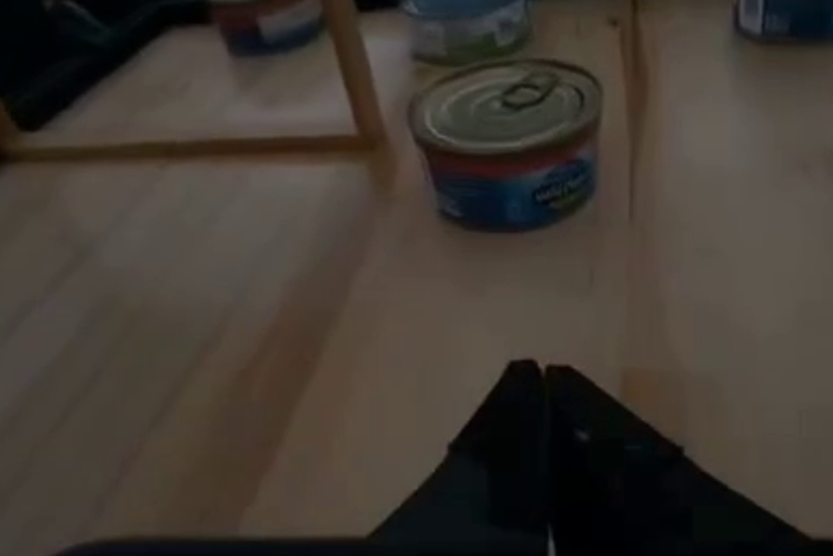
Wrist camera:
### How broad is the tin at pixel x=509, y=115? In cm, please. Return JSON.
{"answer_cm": 7.5}

